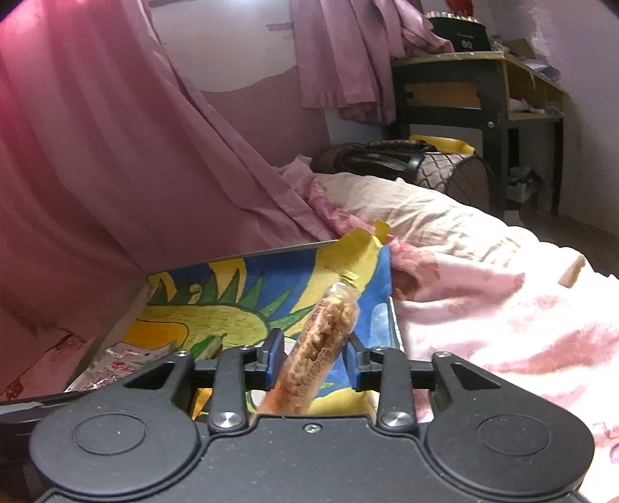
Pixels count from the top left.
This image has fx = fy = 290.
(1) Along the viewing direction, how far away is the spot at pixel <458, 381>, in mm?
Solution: 69mm
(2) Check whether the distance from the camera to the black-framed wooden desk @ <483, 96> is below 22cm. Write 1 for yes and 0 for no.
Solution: 0
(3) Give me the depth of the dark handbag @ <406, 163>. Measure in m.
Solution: 0.45m
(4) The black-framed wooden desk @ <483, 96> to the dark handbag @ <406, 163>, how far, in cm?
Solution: 28cm
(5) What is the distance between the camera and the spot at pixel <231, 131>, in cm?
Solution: 42cm
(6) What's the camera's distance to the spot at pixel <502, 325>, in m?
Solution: 0.22m
